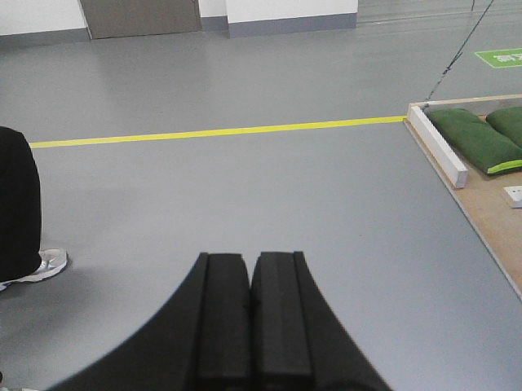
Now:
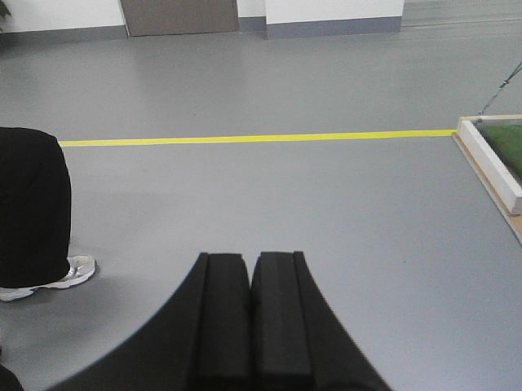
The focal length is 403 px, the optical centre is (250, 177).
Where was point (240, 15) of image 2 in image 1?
[202, 15]
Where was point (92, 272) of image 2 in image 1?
[64, 264]
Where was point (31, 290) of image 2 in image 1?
[4, 285]
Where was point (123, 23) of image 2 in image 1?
[85, 25]
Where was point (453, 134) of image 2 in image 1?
[404, 120]
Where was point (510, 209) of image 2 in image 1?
[454, 183]
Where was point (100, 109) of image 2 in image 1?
[65, 111]
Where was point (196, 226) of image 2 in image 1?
[166, 217]
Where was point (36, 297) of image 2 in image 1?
[9, 292]
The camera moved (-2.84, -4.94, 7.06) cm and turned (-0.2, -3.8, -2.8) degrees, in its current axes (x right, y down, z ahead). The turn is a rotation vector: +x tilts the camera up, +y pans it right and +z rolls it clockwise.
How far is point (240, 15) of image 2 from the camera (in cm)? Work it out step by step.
Same point in image 1: (202, 15)
Lens distortion: small
Without the rotation = (202, 15) rotated by (0.2, 3.8, 2.8) degrees = (237, 13)
Disparity in x = 237 − 240 = -3 px, too small to triangulate
Depth by eye ≈ 320.2 cm
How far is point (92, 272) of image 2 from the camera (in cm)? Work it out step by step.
Same point in image 1: (64, 264)
Lens distortion: small
Without the rotation = (64, 264) rotated by (0.2, 3.8, 2.8) degrees = (92, 252)
Disparity in y = 252 − 272 = -20 px
Pixels from centre = 252 − 177 = 75 px
Depth = (focal length × move down − pixels from centre × move ahead) / disparity = (403 × (-4.94) − 75 × 7.06) / (-20) = (-1990.82 − 529.5) / (-20) = -2520.32 / (-20) = 126.0 cm
